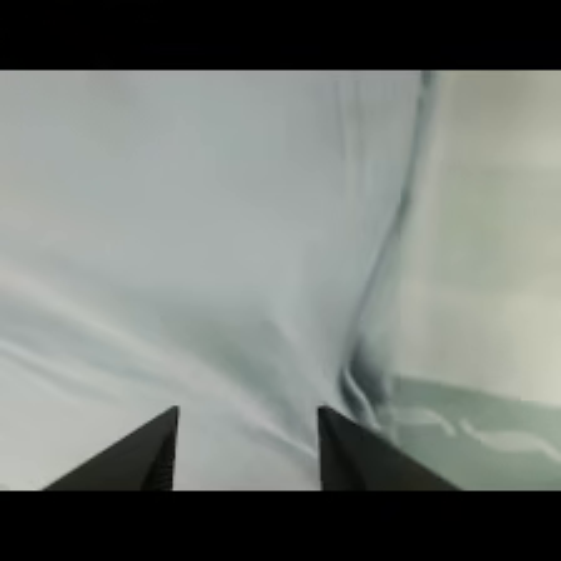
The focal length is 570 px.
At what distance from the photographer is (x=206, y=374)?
0.273 meters

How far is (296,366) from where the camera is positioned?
0.243 m

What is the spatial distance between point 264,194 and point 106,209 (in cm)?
7.7

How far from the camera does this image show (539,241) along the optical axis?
0.167m

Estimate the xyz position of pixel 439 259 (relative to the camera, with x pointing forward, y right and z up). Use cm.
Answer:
(18.4, 6.3, 1.7)

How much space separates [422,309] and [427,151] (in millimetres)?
56

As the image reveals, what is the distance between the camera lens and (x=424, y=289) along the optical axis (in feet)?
0.634

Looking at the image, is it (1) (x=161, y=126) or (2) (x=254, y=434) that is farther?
(2) (x=254, y=434)

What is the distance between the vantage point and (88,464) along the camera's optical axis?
144mm

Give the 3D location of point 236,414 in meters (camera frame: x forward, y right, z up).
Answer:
(0.281, -0.003, -0.050)

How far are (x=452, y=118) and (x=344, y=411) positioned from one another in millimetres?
129

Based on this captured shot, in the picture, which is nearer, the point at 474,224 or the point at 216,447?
the point at 474,224

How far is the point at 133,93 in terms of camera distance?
0.664 ft

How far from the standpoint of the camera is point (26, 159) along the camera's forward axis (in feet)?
0.809

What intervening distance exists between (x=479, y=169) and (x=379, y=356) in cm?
8.2

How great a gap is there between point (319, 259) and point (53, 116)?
0.119 meters

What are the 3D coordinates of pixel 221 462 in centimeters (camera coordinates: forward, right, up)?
(31.1, -1.2, -8.2)

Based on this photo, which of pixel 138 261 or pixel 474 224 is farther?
pixel 138 261

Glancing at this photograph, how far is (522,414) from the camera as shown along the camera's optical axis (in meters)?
0.204

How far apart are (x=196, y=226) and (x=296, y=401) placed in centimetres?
9.0

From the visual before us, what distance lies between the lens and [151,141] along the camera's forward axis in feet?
0.689
